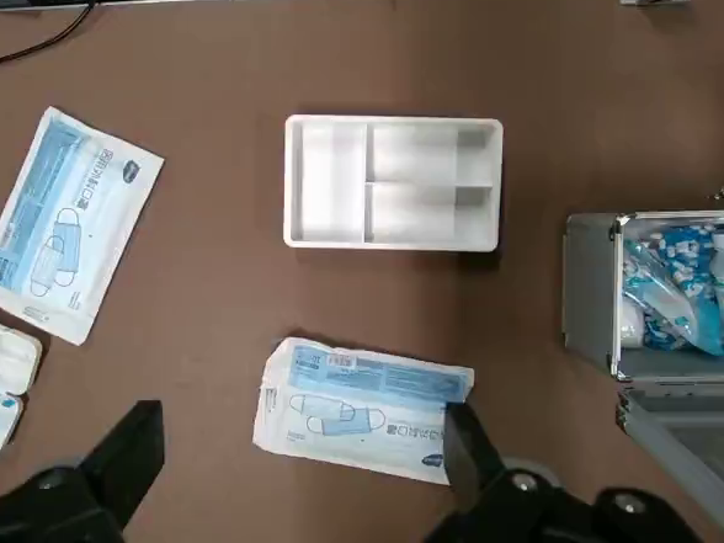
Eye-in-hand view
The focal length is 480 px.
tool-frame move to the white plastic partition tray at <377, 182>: right: 54 millimetres, then up: 82 millimetres, then forward: 410 millimetres
